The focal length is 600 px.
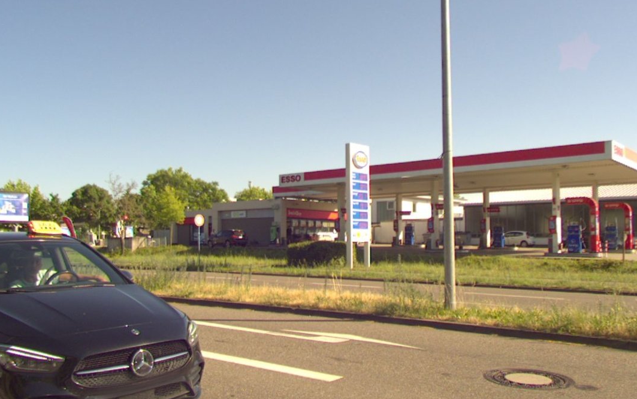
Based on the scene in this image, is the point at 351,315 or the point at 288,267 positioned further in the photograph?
the point at 288,267

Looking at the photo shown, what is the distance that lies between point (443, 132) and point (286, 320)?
4.00 m

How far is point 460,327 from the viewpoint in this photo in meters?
9.01

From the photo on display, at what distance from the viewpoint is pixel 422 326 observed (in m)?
9.30

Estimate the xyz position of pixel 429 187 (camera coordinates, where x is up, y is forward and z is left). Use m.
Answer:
(0.89, 47.11, -8.62)

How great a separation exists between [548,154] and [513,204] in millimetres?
25438

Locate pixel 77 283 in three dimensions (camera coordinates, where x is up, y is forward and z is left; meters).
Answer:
(-0.86, 6.14, 2.54)

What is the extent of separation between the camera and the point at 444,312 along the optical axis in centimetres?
965

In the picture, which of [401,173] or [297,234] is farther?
[297,234]

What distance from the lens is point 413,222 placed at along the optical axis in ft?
213

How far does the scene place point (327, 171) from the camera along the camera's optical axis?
43.1 meters

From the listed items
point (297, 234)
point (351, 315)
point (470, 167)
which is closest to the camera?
point (351, 315)

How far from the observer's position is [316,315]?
1053cm

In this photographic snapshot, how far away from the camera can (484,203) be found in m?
61.0

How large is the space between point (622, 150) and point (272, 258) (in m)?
21.8

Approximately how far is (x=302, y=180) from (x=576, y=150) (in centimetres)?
1898

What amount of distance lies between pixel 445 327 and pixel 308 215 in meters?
49.0

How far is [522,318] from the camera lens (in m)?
9.01

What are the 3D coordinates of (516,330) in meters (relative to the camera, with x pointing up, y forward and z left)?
(-1.80, 8.50, -2.76)

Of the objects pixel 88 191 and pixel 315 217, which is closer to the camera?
pixel 315 217

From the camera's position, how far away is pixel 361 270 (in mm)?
30166

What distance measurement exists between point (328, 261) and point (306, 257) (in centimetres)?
142

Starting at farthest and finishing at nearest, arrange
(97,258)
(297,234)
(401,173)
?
(297,234) > (401,173) > (97,258)
